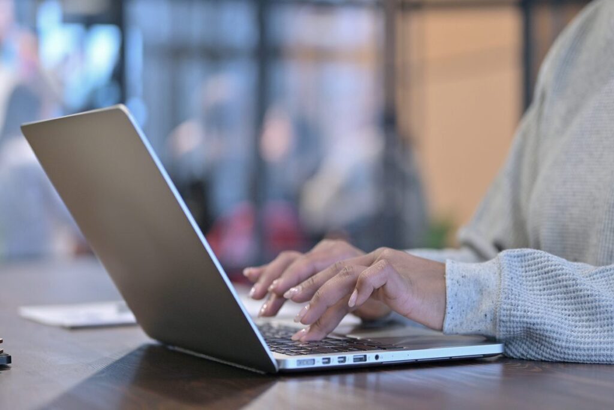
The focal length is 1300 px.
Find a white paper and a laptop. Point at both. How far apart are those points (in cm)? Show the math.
White paper: at (80, 314), depth ≈ 132.9 cm
Laptop: at (187, 260), depth ≈ 92.8 cm
Difference across the image ≈ 16.2 cm
Depth difference = 132.9 - 92.8 = 40.1 cm
Straight-line distance = √(difference across the image² + depth difference²) = √(16.2² + 40.1²) = 43.2 cm
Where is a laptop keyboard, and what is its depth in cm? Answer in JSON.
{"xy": [318, 347], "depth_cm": 97.9}
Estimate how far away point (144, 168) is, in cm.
90.7
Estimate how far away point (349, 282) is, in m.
0.98
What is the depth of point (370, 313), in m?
1.17
